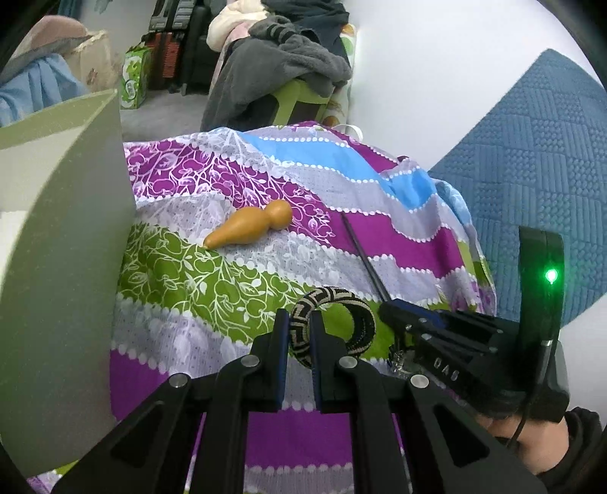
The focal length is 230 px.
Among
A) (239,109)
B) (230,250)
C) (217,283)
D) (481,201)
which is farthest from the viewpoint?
(239,109)

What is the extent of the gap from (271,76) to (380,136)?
13.76 inches

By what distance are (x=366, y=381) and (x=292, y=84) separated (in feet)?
2.10

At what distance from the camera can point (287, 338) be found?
0.308 ft

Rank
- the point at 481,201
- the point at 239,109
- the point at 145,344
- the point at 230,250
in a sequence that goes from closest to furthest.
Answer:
1. the point at 145,344
2. the point at 230,250
3. the point at 481,201
4. the point at 239,109

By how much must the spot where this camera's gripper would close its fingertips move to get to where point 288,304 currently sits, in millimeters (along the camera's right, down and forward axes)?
(-7, 4, 50)

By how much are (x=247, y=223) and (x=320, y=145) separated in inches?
7.63

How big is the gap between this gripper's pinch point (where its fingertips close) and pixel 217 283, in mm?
66

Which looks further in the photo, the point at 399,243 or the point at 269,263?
the point at 399,243

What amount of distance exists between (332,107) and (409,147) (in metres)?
0.34

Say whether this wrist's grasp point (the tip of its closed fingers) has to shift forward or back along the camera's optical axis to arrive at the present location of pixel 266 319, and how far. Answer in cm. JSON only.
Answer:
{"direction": "forward", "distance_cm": 3.6}

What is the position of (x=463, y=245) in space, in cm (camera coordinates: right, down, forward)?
(23.5, -1.4, 27.3)

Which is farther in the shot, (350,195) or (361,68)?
(361,68)

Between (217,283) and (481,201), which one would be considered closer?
(217,283)

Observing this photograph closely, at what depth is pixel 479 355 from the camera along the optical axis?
98 mm

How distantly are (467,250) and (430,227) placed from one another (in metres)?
0.07

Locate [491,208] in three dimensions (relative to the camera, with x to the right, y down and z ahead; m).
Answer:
(0.298, -0.071, 0.263)

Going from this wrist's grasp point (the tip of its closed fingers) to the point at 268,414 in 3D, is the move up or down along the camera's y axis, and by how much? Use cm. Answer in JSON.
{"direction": "down", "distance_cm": 6.9}

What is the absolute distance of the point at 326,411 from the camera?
0.201ft

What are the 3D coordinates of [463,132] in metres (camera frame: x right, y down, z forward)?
(0.331, -0.246, 0.333)

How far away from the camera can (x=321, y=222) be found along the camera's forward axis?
0.794 ft

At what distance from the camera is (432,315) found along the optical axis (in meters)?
0.16

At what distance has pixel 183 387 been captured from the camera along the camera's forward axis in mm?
60

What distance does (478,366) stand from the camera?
3.50 inches

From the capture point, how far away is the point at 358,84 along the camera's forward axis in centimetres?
66.3

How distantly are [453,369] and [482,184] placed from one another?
324 mm

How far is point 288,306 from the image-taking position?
180mm
